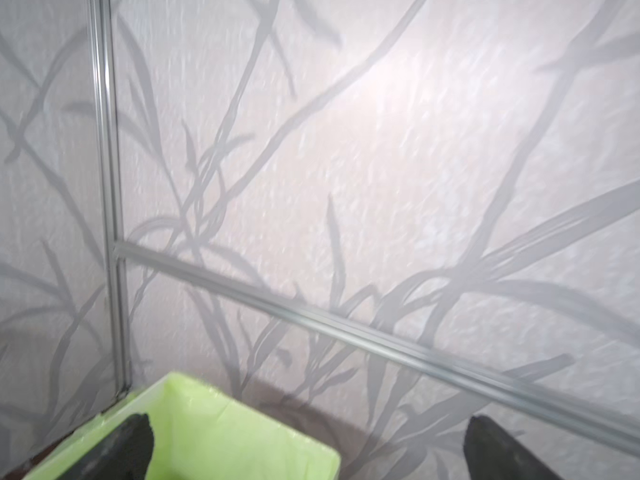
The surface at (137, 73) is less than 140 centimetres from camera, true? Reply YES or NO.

YES

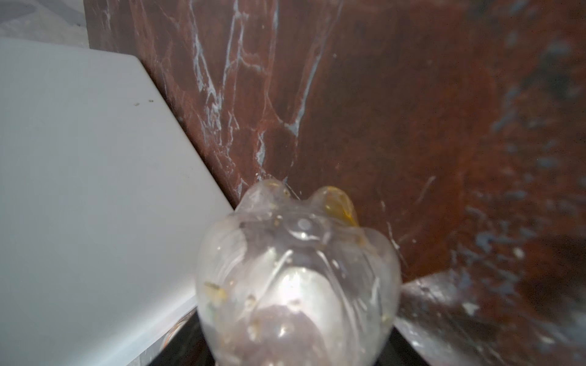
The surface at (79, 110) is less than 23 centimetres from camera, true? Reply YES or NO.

YES

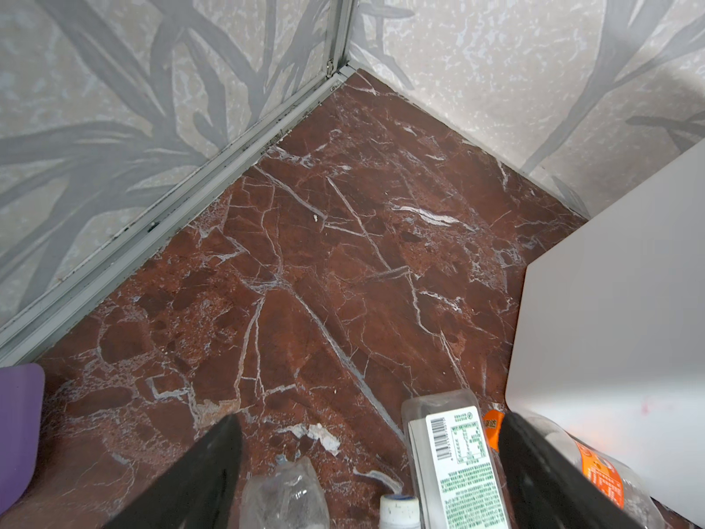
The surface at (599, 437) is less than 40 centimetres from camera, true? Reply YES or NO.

YES

